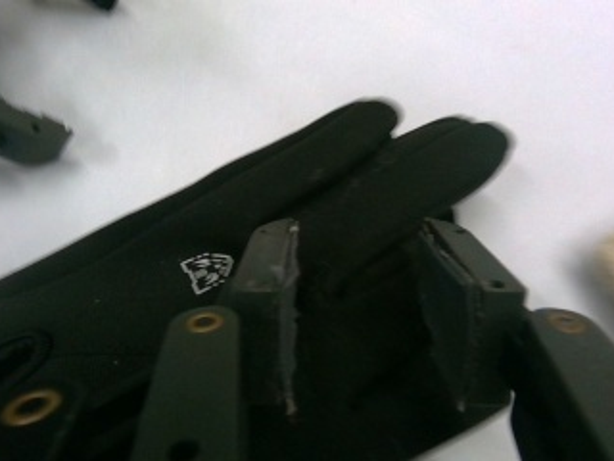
<question>Of the small white logo at (x=208, y=269) and the point at (x=367, y=358), which lies nearer to the camera? Tell me briefly.</question>
<answer>The point at (x=367, y=358), it seems.</answer>
<question>Not the pixel distance, the real one: how far is the small white logo at (x=208, y=269) from the point at (x=367, y=358)? Answer in cm. Tell me briefly.</question>
<answer>It comes to 5.4 centimetres.</answer>
<question>Measure how much further back the point at (x=611, y=252) is relative to the point at (x=254, y=308). Answer in cm. Tell me briefly.</question>
<answer>Something like 5.2 centimetres.</answer>
<question>Find the depth of the point at (x=488, y=196). Answer in cm. Tell me briefly.</question>
<answer>15.4 centimetres from the camera.</answer>
<question>Quick one: depth of the point at (x=413, y=431)? Answer in cm. Tell me briefly.</question>
<answer>It's roughly 9.5 centimetres from the lens.</answer>
<question>Distance between the point at (x=306, y=48) and the point at (x=488, y=196) please
Answer in cm. Tell me briefly.</question>
<answer>It comes to 10.8 centimetres.</answer>
<question>I'd like the distance from the camera to the point at (x=215, y=321). Answer in cm. Tell me briefly.</question>
<answer>It's 6.9 centimetres away.</answer>
<question>I want to know how far the point at (x=306, y=48) is from the camera. Answer in cm. Tell me briefly.</question>
<answer>That's 19.6 centimetres.</answer>
